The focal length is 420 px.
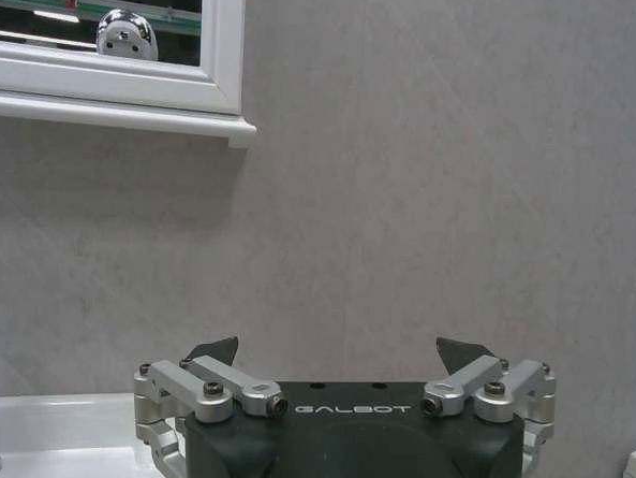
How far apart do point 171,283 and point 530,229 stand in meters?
0.592

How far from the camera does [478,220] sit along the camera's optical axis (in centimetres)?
68.4

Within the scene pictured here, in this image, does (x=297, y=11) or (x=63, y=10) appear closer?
(x=63, y=10)

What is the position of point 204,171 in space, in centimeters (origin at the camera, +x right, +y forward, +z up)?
(-15.9, 58.0, 9.4)

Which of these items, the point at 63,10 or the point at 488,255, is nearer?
the point at 63,10

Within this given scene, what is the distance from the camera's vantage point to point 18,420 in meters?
0.536

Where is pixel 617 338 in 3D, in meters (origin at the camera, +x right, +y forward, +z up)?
(0.577, 0.789, -0.193)

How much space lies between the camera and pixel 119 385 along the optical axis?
0.582m

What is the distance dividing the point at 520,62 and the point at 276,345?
1.941ft

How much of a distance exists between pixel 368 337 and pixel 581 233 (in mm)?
433

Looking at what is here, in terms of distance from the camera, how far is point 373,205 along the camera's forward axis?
2.096 feet

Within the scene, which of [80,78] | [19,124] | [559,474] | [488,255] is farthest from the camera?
[559,474]

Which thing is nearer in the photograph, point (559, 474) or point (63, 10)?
point (63, 10)

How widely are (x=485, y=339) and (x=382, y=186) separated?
13.14 inches

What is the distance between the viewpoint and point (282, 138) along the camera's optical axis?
0.600 metres

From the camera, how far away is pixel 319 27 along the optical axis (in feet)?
1.948

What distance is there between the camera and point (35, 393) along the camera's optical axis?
556mm

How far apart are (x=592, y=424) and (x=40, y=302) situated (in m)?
0.989

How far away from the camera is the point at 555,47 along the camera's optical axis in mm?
678

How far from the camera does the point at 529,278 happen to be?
0.724 meters

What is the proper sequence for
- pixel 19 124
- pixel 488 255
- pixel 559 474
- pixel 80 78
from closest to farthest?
pixel 80 78, pixel 19 124, pixel 488 255, pixel 559 474

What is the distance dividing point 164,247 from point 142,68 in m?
0.233

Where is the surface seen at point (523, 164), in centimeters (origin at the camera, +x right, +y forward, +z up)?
(34.2, 69.1, 12.3)
